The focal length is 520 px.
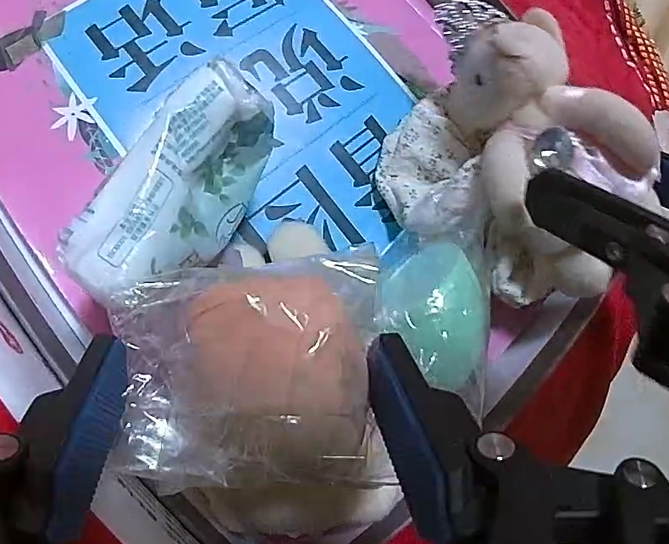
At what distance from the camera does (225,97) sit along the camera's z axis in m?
0.134

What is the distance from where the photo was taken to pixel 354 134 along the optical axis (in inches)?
7.97

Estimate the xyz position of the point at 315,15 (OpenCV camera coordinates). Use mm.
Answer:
(-6, -110, 206)

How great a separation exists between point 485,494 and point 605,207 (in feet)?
0.301

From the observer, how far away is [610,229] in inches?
4.98

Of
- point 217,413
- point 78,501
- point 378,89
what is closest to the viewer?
point 78,501

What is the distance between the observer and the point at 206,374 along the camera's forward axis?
0.104m

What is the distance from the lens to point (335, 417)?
0.356 feet

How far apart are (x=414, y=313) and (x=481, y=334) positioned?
0.030 m

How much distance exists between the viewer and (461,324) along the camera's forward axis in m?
0.161

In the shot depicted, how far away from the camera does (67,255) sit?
0.120 m

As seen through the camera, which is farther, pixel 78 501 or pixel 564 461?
pixel 564 461

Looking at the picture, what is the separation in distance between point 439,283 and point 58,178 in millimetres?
136

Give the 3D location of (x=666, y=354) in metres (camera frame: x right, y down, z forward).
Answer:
(0.070, 0.019, 0.092)

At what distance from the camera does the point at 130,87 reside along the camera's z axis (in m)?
0.177

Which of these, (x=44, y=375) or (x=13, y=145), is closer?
(x=44, y=375)

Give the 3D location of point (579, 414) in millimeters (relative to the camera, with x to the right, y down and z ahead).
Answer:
(122, 72, 230)

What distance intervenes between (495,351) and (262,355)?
0.133 m

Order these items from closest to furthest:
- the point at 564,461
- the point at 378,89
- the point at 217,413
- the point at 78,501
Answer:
the point at 78,501 < the point at 217,413 < the point at 378,89 < the point at 564,461

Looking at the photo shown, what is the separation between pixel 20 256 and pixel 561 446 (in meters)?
0.247

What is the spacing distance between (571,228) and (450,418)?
3.07 inches

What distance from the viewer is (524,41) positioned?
0.162 m

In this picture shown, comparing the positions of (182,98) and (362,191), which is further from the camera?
(362,191)
